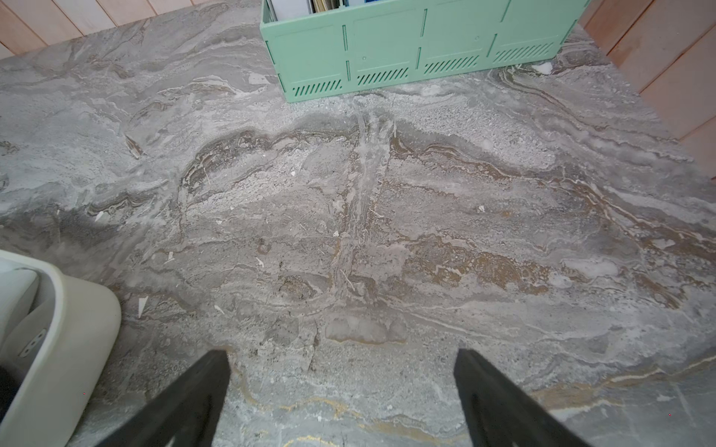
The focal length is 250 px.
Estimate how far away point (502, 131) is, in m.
0.274
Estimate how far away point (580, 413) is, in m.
0.181
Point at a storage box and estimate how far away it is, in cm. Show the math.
Position in the image: (386, 42)
Opposite edges: (268, 51), (558, 51)
Size in pixels = 558 - 268 = 290 px
Real size ≈ 33.1 cm
Distance = focal length · real size / size in pixels = 250 · 33.1 / 290 = 28.5 cm
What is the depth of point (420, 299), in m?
0.222
